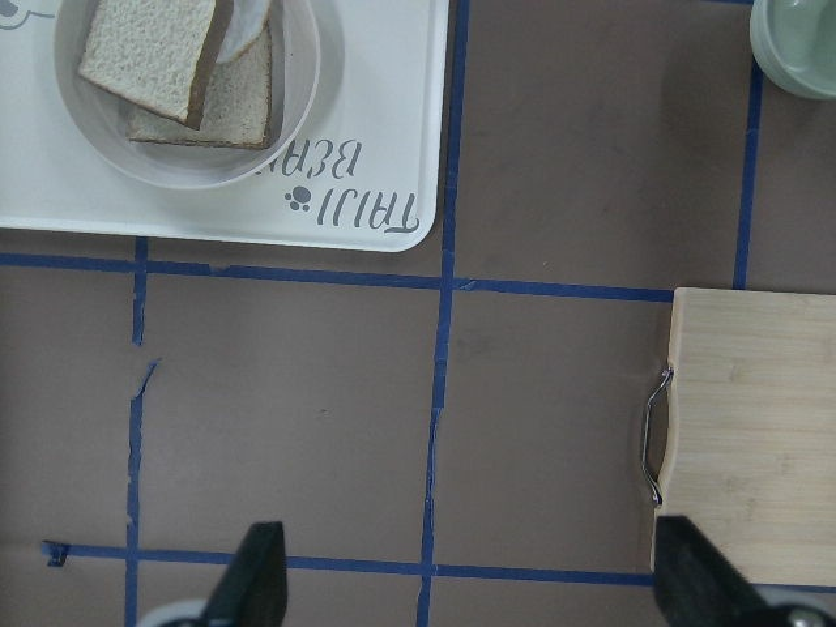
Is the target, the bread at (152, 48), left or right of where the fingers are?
My answer: left.
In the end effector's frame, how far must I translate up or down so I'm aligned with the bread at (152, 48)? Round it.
Move the gripper 22 centimetres up.
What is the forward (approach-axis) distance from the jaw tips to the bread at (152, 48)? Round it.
30 centimetres or so.
